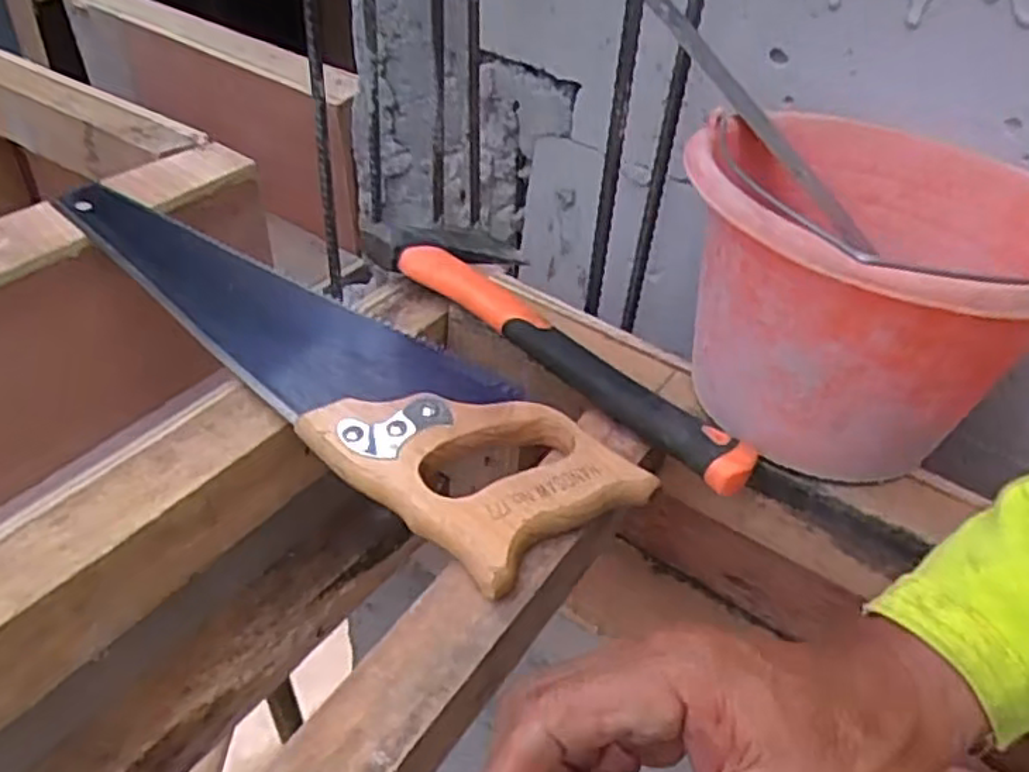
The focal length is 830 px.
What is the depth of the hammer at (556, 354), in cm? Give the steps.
Edge pixels: (401, 248), (749, 480)
True size across the view ≈ 29.6 cm
Size in pixels = sqrt((749 - 401)^2 + (480 - 248)^2) = 418 px
Depth = focal length * true size / size in pixels = 830 * 29.6 / 418 = 58.8 cm
